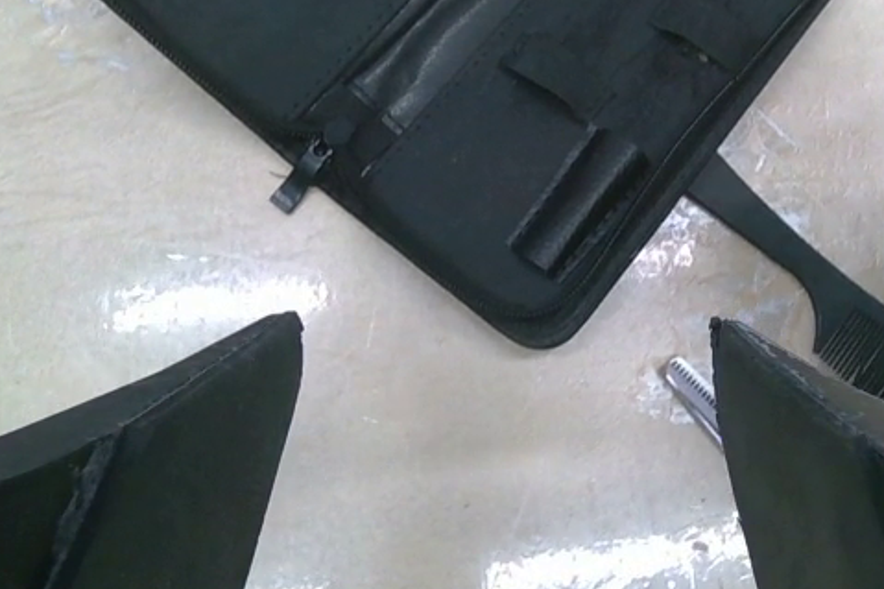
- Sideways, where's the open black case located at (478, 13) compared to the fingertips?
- Probably 1.5 centimetres left.
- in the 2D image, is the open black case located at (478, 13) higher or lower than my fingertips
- The open black case located at (478, 13) is higher in the 2D image.
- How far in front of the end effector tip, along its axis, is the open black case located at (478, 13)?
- Still 15.2 centimetres.
